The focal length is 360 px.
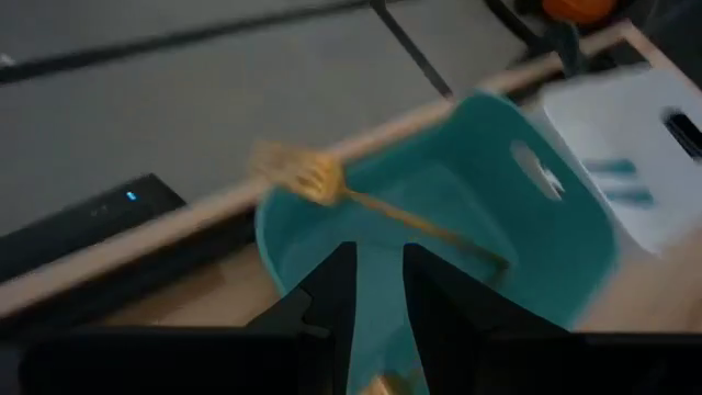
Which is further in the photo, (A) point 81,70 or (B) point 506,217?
(A) point 81,70

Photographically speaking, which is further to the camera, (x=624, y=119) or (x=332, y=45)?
(x=332, y=45)

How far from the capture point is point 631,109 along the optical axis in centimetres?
34.5

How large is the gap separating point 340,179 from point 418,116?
134 mm

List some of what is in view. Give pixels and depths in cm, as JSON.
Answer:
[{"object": "gold fork", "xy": [362, 198], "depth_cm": 23.3}]

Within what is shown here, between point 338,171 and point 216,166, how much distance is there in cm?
99.5

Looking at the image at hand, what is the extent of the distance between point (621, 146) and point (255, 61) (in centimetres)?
124.8

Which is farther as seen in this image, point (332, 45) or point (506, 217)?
point (332, 45)

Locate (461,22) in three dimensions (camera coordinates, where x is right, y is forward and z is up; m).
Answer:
(0.555, 1.813, 0.915)

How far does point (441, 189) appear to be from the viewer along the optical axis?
0.292 metres

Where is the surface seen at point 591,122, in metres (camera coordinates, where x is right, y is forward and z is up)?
(0.241, 0.356, 0.079)

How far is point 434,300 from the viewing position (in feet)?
0.253

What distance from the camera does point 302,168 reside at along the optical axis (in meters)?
0.200

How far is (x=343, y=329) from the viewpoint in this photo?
2.73 inches

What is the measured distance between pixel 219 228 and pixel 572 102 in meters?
0.282

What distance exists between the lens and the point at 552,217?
25.4 centimetres

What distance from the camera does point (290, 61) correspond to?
137.3cm

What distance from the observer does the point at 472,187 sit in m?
0.296
